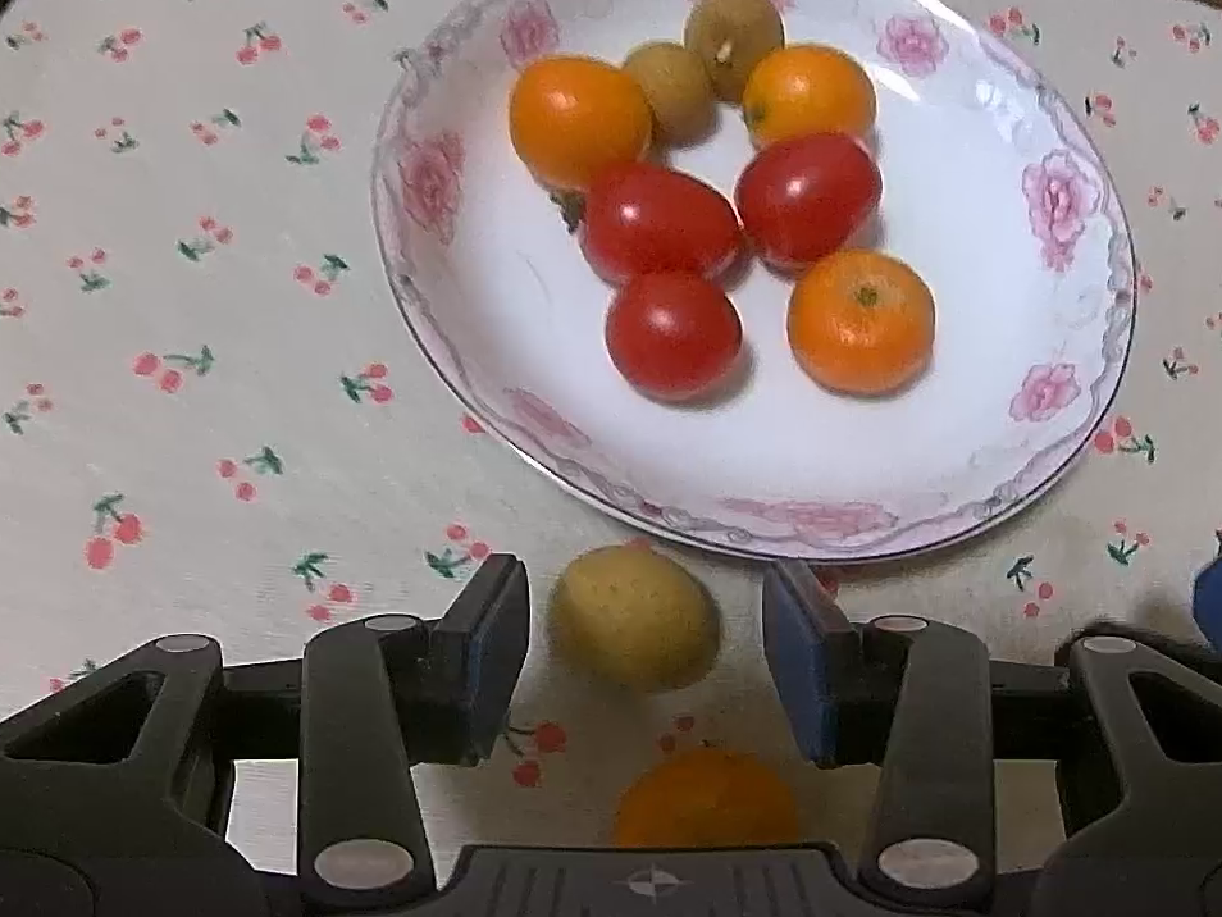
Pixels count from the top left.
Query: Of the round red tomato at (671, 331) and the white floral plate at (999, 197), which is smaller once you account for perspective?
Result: round red tomato
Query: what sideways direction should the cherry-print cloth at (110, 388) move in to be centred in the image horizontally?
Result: right
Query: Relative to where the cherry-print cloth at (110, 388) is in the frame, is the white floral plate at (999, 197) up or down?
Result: up
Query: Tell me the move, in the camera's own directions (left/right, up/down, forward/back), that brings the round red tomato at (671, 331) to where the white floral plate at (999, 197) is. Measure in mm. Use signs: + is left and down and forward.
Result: -93, -39, +52
